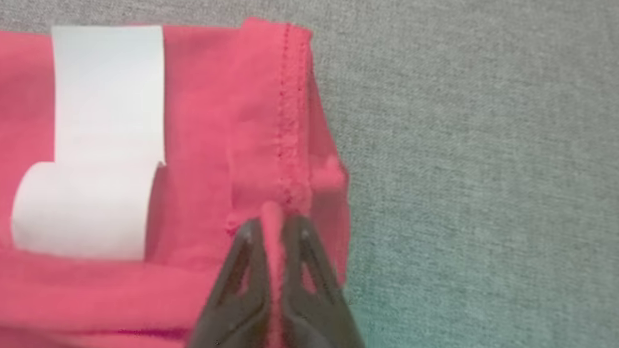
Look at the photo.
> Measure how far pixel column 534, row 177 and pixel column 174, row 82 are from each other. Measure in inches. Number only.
4.5
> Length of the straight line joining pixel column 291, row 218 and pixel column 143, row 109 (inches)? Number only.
1.9
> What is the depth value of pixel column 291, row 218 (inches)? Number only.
3.7
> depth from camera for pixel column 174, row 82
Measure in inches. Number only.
4.8
